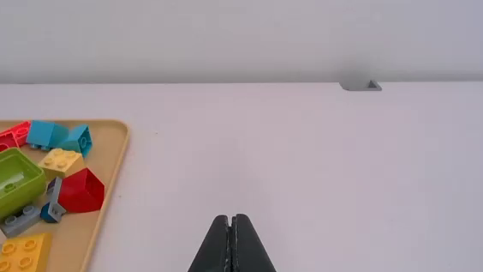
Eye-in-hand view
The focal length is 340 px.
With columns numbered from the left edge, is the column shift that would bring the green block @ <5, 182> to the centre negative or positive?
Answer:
positive
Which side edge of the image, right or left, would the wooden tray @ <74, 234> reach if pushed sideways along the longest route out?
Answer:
right
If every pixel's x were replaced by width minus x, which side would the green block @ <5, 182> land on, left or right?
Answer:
right
